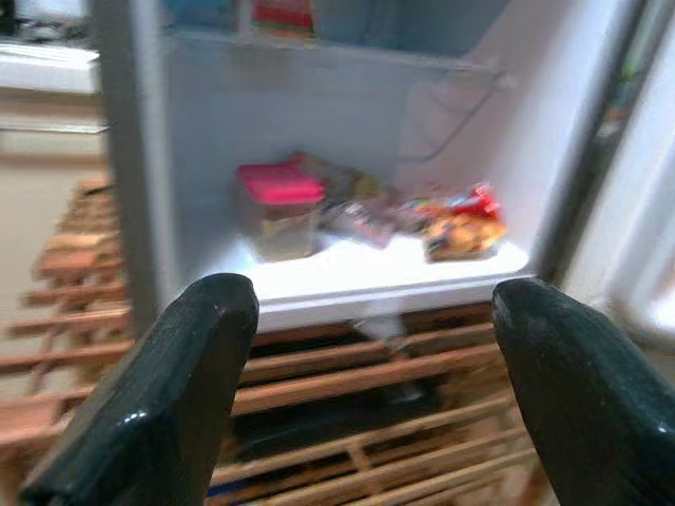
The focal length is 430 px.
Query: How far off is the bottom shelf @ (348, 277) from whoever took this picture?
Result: Estimated at 396 mm.
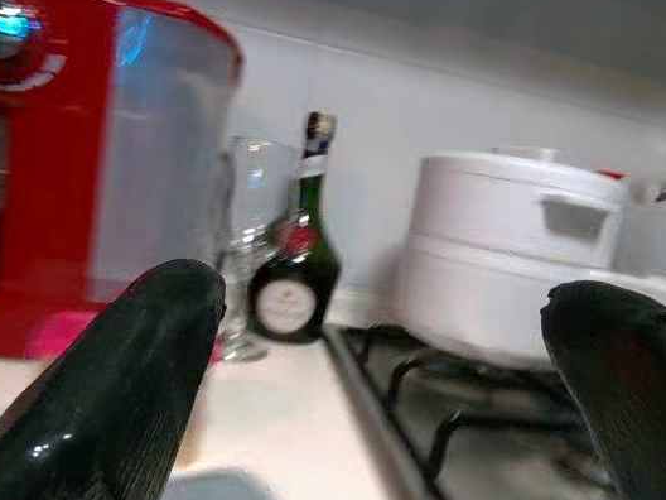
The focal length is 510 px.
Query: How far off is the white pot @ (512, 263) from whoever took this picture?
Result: Estimated at 412 mm.
